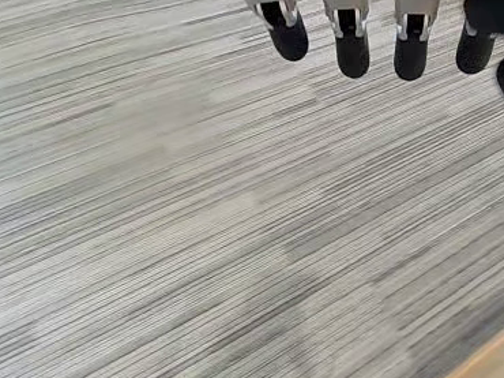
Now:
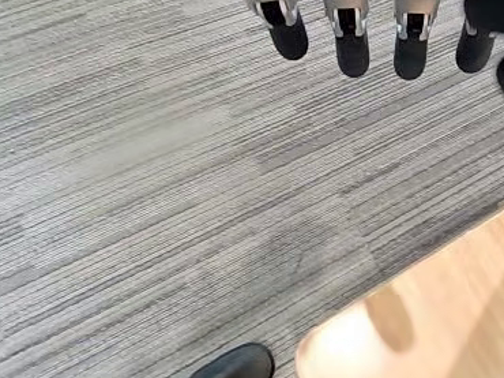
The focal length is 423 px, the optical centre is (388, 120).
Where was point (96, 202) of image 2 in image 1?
[115, 304]
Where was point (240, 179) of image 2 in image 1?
[267, 271]
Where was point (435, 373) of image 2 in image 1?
out of view
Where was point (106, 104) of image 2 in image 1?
[129, 195]
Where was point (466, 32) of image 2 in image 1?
on the gripper
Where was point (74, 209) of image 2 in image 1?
[91, 313]
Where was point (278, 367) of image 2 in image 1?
out of view
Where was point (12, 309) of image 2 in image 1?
out of view
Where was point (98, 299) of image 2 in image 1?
out of view
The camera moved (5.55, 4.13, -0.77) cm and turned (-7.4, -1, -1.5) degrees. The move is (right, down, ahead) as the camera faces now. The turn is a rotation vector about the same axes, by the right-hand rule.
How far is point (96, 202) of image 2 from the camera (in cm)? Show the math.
Match in image 1: (115, 304)
Lens distortion: small
With the camera's turn undone = (115, 304) rotated by (7.4, 1, 1.5) degrees = (133, 234)
Parallax in x = 133 − 96 = 37 px
Pixels from centre = 133 − 388 = -255 px
Depth = (focal length × move right − pixels from centre × move ahead) ÷ parallax = (423 × 5.55 − (-255) × (-0.77)) ÷ 37 = (2347.65 − 196.35) ÷ 37 = 2151.3 ÷ 37 = 58.1 cm
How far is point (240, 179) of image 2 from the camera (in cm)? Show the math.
Match in image 1: (267, 271)
Lens distortion: small
With the camera's turn undone = (267, 271) rotated by (7.4, 1, 1.5) degrees = (276, 208)
Parallax in x = 276 − 240 = 36 px
Pixels from centre = 276 − 388 = -112 px
Depth = (focal length × move right − pixels from centre × move ahead) ÷ parallax = (423 × 5.55 − (-112) × (-0.77)) ÷ 36 = (2347.65 − 86.24) ÷ 36 = 2261.41 ÷ 36 = 62.8 cm
